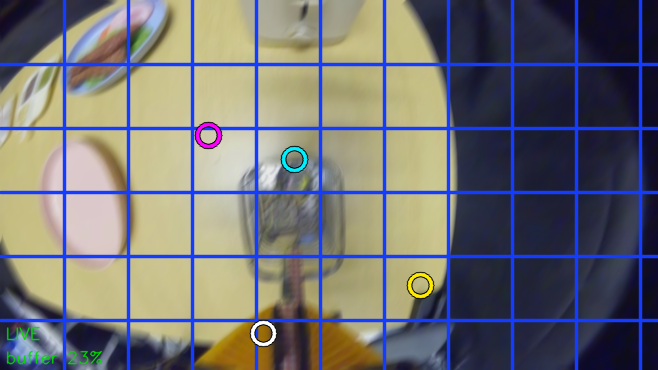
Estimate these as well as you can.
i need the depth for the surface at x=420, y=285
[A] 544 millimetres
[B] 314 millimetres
B
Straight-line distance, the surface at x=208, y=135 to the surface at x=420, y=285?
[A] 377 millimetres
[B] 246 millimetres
A
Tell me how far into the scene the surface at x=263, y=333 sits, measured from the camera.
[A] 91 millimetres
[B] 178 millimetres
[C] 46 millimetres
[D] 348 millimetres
A
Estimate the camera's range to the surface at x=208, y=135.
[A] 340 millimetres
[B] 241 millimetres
B
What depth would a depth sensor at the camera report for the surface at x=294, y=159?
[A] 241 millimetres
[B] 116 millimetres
A
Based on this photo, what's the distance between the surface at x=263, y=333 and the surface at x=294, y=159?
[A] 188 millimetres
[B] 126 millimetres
A
